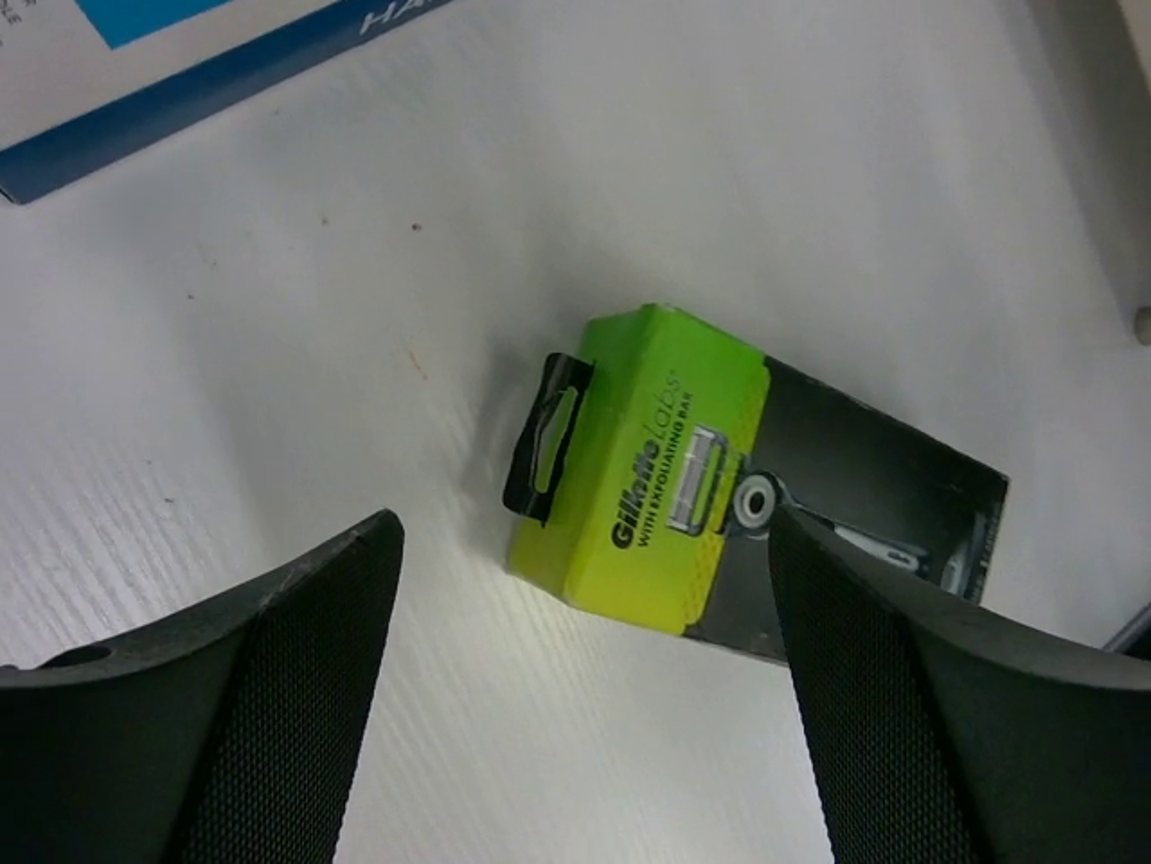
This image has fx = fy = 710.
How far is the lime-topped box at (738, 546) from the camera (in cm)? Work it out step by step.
Actual size: about 9.5 cm
Endpoints: (706, 640), (800, 374)
Apparent size = sqrt((800 - 706)^2 + (640 - 374)^2) = 282 px
Depth = focal length * actual size / apparent size = 710 * 9.5 / 282 = 23.9 cm
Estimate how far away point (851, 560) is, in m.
0.110
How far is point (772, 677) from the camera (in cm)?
30.8
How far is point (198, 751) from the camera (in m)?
0.072
